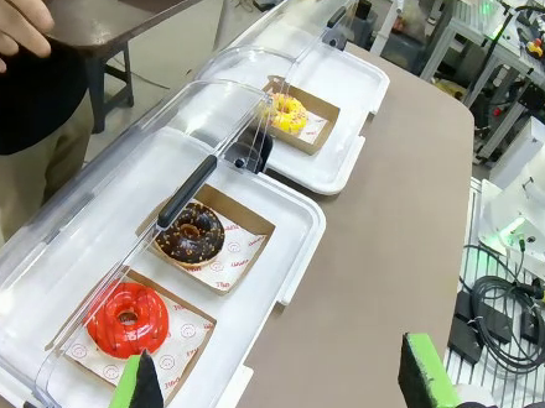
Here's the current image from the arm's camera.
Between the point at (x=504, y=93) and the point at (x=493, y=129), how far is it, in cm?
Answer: 36.0 cm
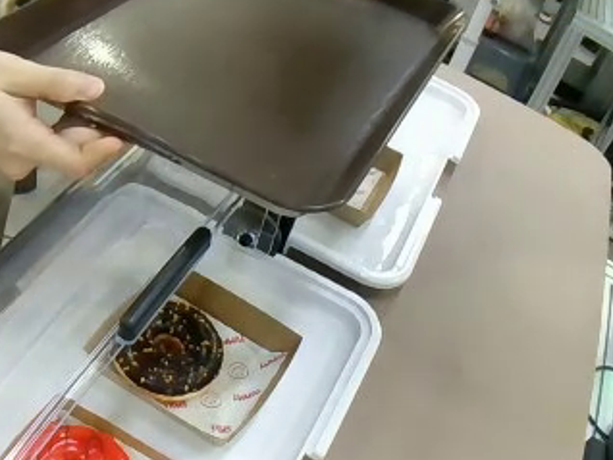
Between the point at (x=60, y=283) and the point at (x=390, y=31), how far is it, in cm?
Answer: 38.9 cm
